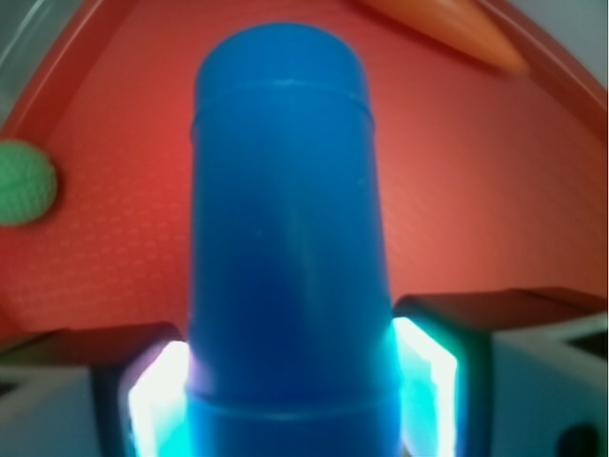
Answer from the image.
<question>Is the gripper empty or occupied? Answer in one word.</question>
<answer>Occupied</answer>
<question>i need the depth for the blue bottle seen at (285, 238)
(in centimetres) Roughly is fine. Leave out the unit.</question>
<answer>7</answer>
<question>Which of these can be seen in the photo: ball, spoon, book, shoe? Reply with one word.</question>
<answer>Ball</answer>
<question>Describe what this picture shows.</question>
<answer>A smooth blue cylindrical object fills the middle of a close-up view between two gripper fingers, above a red tray holding a green ball and an orange tapered item.</answer>
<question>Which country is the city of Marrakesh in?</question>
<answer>Marrakesh is in Morocco.</answer>
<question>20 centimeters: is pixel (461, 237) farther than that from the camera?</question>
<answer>no</answer>
